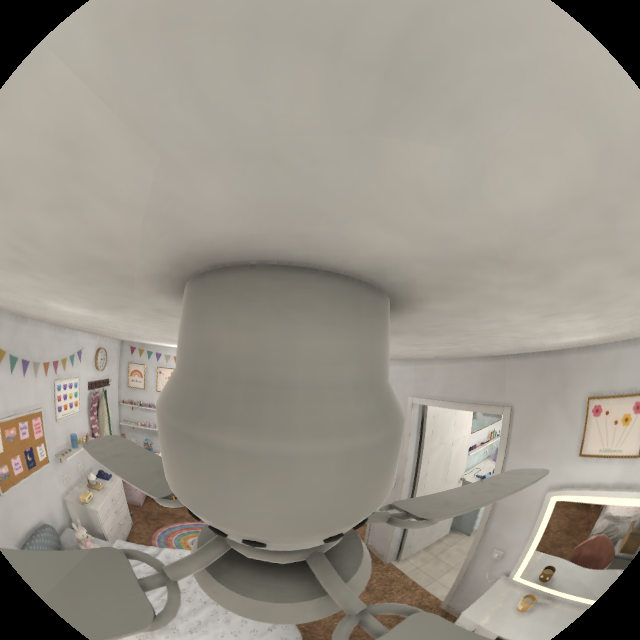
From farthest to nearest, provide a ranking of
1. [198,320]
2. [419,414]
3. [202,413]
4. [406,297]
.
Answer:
[419,414], [406,297], [198,320], [202,413]

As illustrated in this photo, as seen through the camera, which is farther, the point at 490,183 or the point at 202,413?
the point at 202,413

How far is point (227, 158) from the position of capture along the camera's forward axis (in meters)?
0.056

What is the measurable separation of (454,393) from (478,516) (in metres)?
2.174

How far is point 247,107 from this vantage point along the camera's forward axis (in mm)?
39

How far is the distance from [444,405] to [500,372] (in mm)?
548

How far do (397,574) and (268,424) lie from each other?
121.24 inches

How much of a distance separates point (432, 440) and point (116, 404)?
417.8 cm

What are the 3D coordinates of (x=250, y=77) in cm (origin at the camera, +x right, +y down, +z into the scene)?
(-1.5, -5.3, 3.1)

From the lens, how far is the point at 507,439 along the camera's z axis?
3.466 ft

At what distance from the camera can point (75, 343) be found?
1507 mm

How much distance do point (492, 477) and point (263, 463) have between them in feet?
1.798

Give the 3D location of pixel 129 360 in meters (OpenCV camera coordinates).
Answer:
(-2.870, 0.610, 2.741)

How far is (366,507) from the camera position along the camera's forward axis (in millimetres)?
121

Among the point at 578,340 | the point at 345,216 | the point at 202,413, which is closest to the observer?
the point at 345,216

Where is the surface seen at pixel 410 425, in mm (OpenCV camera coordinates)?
(827, 964, 1918)

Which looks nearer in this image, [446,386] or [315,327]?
[315,327]

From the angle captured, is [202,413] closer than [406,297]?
Yes

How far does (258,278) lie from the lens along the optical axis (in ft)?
0.444

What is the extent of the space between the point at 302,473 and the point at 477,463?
3980 mm

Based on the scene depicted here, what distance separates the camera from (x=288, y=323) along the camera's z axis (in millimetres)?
132

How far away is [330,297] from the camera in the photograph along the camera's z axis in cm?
14.2

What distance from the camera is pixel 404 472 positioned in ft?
6.011
